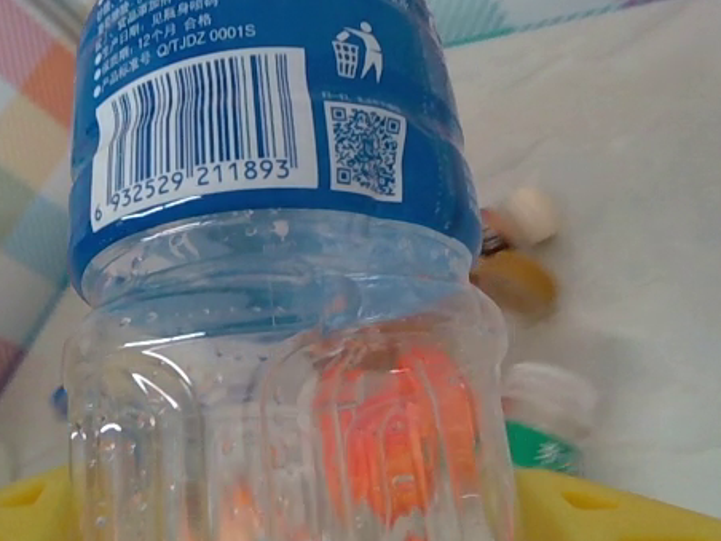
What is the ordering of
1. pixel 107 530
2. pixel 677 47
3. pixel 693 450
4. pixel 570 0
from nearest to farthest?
pixel 107 530
pixel 693 450
pixel 677 47
pixel 570 0

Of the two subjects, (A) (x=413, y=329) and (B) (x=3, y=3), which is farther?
(B) (x=3, y=3)

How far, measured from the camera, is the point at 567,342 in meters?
0.340

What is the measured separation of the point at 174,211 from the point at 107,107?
0.020m

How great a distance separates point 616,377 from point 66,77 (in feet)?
2.412

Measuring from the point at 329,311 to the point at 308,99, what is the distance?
0.085 ft

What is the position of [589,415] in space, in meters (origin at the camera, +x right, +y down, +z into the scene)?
(0.100, 0.064, 0.286)

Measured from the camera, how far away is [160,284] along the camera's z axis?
0.232 feet

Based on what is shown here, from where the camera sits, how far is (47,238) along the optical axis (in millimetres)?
759

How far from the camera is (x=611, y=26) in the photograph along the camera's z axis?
0.449 meters

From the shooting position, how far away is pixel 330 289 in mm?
71

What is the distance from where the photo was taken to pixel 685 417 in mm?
291

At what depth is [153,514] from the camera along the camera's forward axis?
63 mm

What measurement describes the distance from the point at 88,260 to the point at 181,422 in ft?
0.087

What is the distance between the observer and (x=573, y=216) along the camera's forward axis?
38.1cm

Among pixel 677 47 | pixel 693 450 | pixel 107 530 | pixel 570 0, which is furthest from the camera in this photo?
pixel 570 0

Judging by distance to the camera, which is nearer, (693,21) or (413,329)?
(413,329)

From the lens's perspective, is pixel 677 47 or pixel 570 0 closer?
pixel 677 47

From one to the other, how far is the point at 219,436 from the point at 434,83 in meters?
0.056

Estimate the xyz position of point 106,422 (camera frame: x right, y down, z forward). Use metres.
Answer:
(-0.028, 0.017, 0.067)

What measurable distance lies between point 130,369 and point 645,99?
1.324ft

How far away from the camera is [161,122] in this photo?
0.074m

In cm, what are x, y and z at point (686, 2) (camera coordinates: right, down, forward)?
(21.1, -17.4, 42.3)
